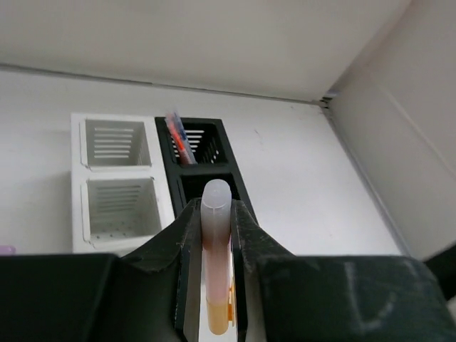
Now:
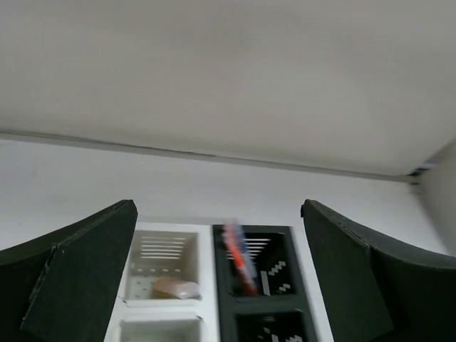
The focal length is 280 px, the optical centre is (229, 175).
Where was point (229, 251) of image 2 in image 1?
[171, 135]
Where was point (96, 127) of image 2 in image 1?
[25, 53]
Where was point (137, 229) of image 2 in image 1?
[89, 118]
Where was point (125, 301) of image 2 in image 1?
[88, 167]
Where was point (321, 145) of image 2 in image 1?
[246, 71]
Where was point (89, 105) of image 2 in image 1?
[14, 25]
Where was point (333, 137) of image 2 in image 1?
[255, 62]
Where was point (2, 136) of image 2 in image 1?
out of view
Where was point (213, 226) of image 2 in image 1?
[155, 118]
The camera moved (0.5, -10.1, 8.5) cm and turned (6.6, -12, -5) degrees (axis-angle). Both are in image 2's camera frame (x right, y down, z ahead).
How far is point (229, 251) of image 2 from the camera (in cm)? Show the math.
Same point in image 1: (171, 135)
Lens distortion: small
With the camera's turn undone = (171, 135) rotated by (-6.6, 12, 5) degrees = (233, 166)
Disparity in y = 166 - 251 = -85 px
Pixels from centre = 166 - 175 = -9 px
Depth = (focal length × move down - pixels from centre × move ahead) / disparity = (280 × (-10.1) - (-9) × 8.5) / (-85) = (-2828 - (-76.5)) / (-85) = -2751.5 / (-85) = 32.4 cm
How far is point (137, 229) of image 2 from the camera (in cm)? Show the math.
Same point in image 1: (89, 118)
Lens distortion: small
With the camera's turn undone = (89, 118) rotated by (-6.6, 12, 5) degrees = (161, 146)
Disparity in y = 146 - 229 = -83 px
Pixels from centre = 146 - 175 = -29 px
Depth = (focal length × move down - pixels from centre × move ahead) / disparity = (280 × (-10.1) - (-29) × 8.5) / (-83) = (-2828 - (-246.5)) / (-83) = -2581.5 / (-83) = 31.1 cm
